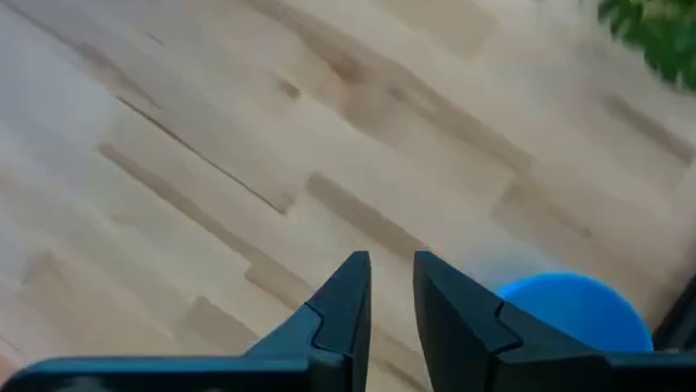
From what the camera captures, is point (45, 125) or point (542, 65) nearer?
point (542, 65)

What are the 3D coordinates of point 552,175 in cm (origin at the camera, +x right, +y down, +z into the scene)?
(15.4, -1.6, 30.0)

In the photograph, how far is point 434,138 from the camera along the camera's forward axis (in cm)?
30.9

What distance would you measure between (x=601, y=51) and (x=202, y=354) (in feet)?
1.265

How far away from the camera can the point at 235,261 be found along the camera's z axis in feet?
1.047

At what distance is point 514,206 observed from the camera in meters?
0.302

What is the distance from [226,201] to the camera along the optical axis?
1.054ft

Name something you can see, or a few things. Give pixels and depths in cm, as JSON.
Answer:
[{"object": "blue bowl", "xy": [570, 308], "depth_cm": 27.0}]

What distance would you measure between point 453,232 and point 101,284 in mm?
281

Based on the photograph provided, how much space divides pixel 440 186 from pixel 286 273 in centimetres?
13.7

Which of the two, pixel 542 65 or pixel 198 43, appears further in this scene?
pixel 198 43

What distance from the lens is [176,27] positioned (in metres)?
0.330

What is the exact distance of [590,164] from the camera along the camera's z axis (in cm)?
29.7

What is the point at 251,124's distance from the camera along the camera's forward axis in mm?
322

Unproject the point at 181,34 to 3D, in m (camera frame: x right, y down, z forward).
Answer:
(-0.133, -0.129, 0.329)

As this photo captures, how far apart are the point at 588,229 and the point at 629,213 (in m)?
0.033

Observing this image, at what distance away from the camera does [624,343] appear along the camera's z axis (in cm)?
25.5
